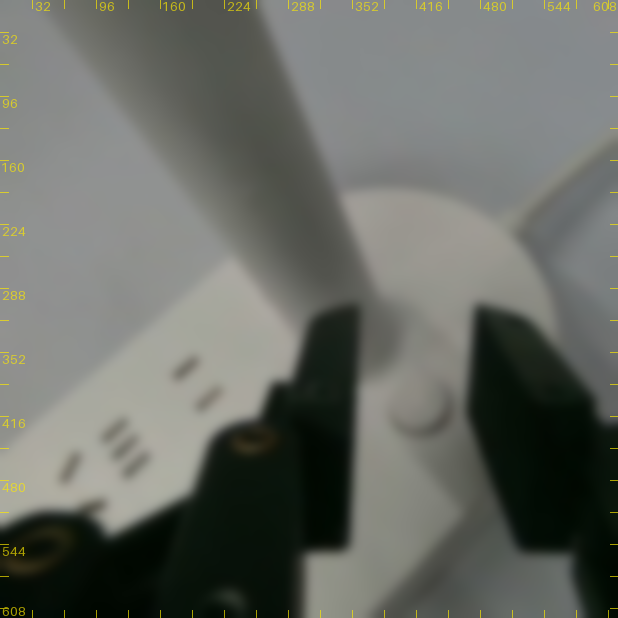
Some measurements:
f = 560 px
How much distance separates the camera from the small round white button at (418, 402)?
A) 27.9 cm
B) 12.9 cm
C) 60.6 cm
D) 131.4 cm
B) 12.9 cm
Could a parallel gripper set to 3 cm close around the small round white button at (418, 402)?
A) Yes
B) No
A) Yes
